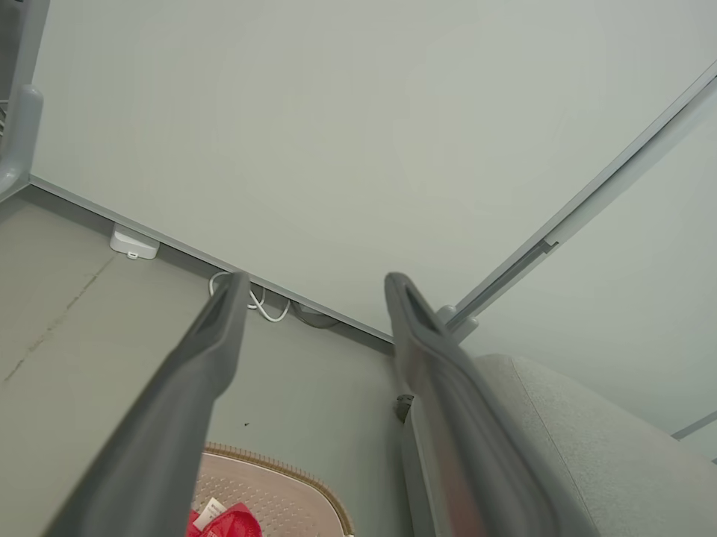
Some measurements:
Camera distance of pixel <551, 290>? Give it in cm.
approximately 92 cm
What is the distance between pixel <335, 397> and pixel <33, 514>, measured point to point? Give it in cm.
approximately 53 cm
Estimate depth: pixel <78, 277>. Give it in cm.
approximately 62 cm
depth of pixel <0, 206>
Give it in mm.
approximately 615 mm
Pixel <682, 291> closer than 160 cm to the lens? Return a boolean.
true
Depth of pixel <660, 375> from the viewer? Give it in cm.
approximately 117 cm
